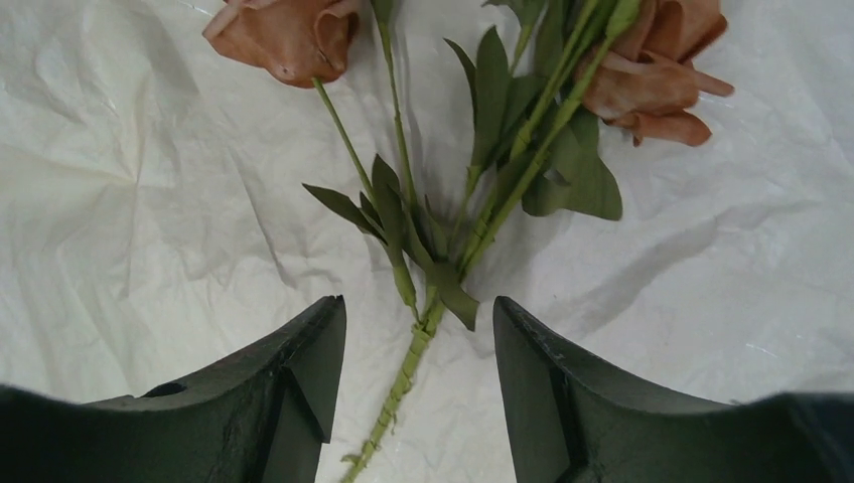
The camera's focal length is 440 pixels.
### Considering only the vertical axis of the image, is the paper at column 173, row 247 down or up from the bouquet?
down

### Camera-relative depth: does the paper at column 173, row 247 move closer or farther to get to the bouquet?
closer

### For the bouquet to end up at the brown rose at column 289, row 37, does it shift right or left?
left

